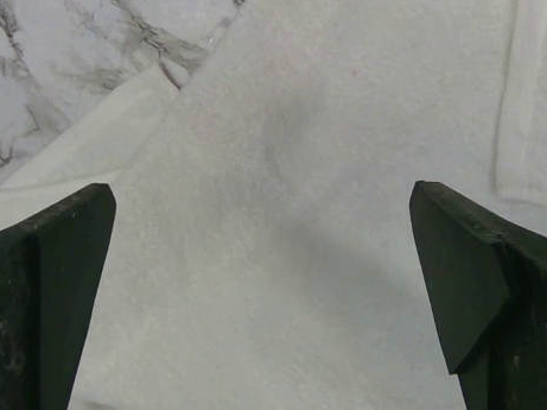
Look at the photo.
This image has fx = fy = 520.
**Fingertips: closer than 0.07 m to the towel at column 262, row 303? Write 1 for yes and 0 for no.**
0

